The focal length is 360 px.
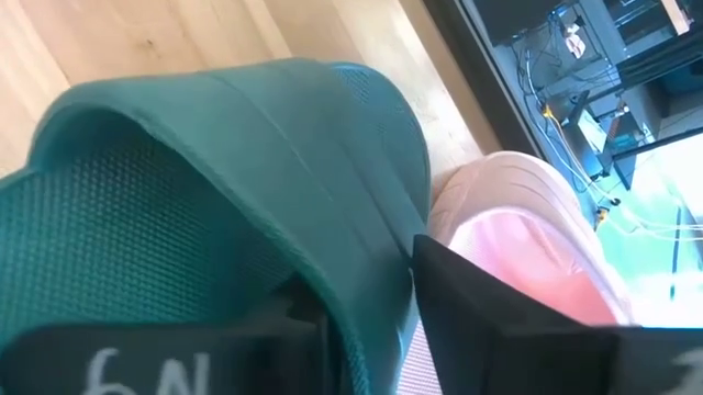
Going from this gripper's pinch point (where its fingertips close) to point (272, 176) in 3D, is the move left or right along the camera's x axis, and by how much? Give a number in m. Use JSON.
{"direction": "left", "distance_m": 0.028}

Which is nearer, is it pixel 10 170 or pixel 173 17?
pixel 10 170

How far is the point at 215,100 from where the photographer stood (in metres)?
0.080

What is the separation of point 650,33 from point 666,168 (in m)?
1.796

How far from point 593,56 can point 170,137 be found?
3.103m

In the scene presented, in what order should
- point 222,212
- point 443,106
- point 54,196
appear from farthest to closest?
point 443,106 → point 222,212 → point 54,196

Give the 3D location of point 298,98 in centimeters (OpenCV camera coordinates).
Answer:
(-1.5, -2.8, 10.1)

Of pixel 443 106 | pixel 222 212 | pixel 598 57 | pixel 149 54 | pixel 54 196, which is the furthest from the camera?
pixel 598 57

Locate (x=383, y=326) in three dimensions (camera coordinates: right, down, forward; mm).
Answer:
(8, 32, 89)

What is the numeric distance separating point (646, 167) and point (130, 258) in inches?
174.70

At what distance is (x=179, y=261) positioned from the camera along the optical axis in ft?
0.303

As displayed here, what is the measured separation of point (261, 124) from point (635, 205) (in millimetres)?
3859

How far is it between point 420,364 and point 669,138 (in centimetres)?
341.7

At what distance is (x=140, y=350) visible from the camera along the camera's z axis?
34 millimetres

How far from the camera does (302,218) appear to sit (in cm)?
8.0

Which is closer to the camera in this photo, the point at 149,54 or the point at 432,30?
the point at 149,54

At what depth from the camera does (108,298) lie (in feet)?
0.272

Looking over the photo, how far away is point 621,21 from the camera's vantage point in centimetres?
238.1

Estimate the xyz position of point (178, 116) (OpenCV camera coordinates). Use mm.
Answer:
(-34, -16, 70)

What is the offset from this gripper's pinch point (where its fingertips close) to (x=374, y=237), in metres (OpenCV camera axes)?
(-0.004, -0.007, -0.010)

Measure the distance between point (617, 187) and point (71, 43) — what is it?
367.1cm

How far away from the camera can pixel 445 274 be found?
79 millimetres

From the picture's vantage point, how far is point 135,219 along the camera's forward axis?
86 mm

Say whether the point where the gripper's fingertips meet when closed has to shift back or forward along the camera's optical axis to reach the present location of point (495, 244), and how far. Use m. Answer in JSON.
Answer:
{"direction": "forward", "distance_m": 0.102}

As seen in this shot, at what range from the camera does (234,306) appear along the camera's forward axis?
10.0cm

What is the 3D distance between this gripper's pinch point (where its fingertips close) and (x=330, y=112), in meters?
0.048

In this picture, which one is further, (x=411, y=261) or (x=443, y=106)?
(x=443, y=106)
